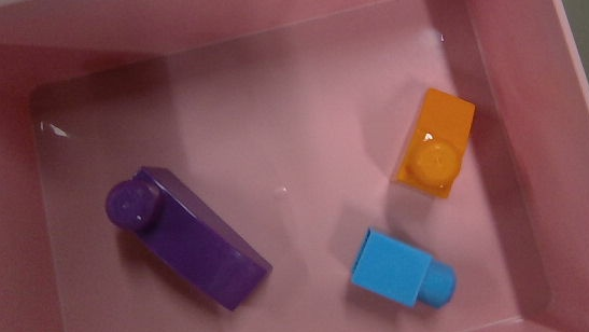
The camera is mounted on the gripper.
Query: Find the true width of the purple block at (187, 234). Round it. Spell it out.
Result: Four centimetres
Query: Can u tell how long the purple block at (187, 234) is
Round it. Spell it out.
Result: Ten centimetres
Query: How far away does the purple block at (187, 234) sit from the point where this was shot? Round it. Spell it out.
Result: Twenty-eight centimetres
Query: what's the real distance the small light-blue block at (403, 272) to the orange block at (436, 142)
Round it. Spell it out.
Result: Eight centimetres
